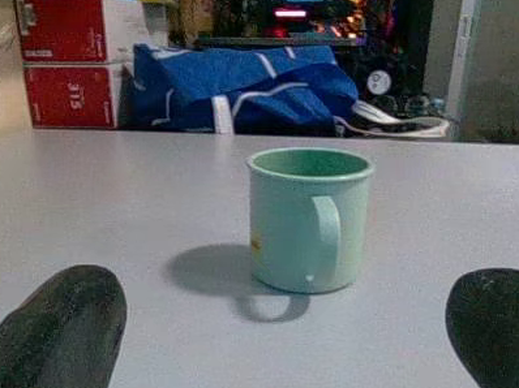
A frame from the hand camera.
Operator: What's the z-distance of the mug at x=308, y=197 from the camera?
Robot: roughly 31.3 cm
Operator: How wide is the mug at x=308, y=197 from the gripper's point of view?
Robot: roughly 7.4 cm
